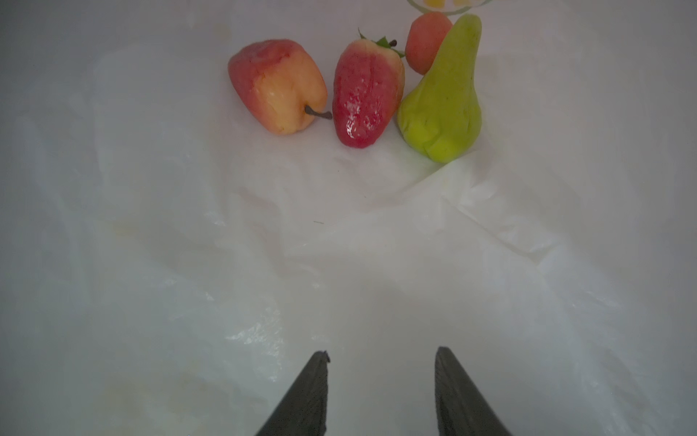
### Roughly how far is point (608, 25) from point (127, 177) in the actual scene?
499 mm.

### Is point (323, 111) farther from the camera than point (398, 355), or is it the other way around?
Point (323, 111).

### How far away does point (391, 307) sit from the point where this was shot?
177 mm.

### how far away is point (565, 164) from the camera in this shot
264 mm.

